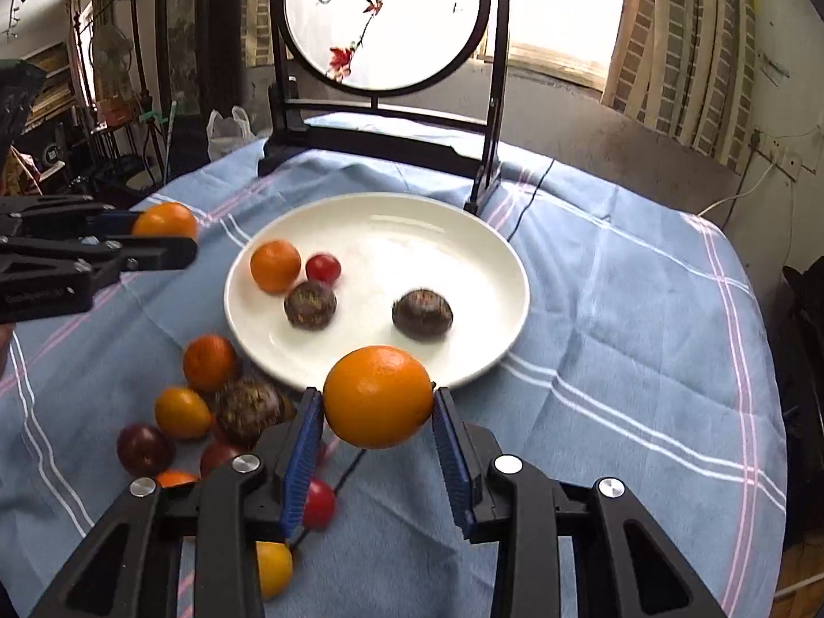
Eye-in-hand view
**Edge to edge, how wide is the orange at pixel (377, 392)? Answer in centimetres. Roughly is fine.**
4 centimetres

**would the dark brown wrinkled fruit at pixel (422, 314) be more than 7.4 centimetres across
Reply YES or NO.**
NO

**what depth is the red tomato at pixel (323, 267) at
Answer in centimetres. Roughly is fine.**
30 centimetres

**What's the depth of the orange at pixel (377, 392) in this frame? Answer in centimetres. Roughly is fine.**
11 centimetres

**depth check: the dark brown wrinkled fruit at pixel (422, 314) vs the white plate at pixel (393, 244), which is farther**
the white plate

